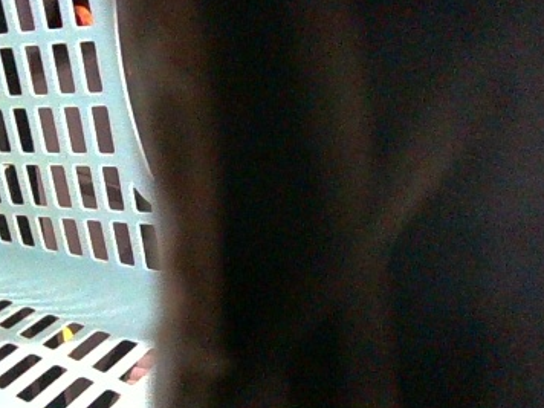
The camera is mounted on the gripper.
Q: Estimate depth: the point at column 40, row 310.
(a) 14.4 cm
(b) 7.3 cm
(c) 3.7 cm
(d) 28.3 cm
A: d
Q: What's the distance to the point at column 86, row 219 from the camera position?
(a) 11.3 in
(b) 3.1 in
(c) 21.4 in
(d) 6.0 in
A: a
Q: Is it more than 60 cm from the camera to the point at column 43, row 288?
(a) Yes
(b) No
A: b
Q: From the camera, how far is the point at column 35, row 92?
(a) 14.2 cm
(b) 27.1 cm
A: b
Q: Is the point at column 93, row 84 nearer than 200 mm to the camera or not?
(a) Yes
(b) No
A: b
